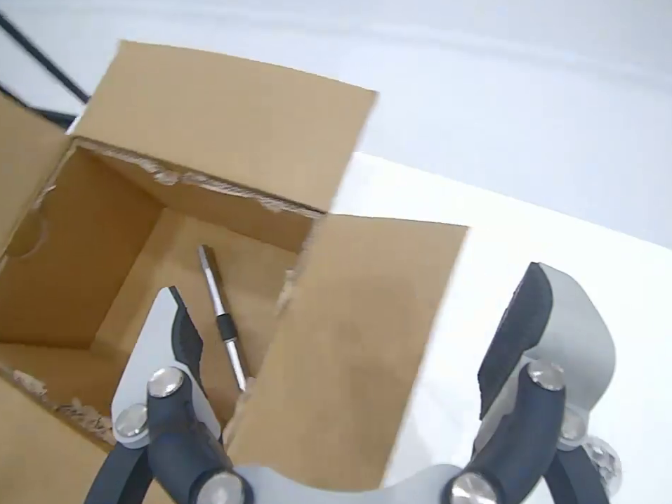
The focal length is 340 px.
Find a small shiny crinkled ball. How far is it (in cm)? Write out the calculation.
Location: (607, 459)
Edges: (592, 436), (619, 488)
Size in pixels = √((619 − 592)² + (488 − 436)²) = 59 px
Physical size ≈ 5.5 cm
Depth = focal length × physical size / size in pixels = 340 × 5.5 / 59 = 31.7 cm
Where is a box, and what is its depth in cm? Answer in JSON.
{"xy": [373, 340], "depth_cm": 22.5}
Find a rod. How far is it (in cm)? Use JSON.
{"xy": [223, 318], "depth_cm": 40.4}
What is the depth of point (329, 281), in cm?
25.5
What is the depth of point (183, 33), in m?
1.468
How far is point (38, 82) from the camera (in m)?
1.418
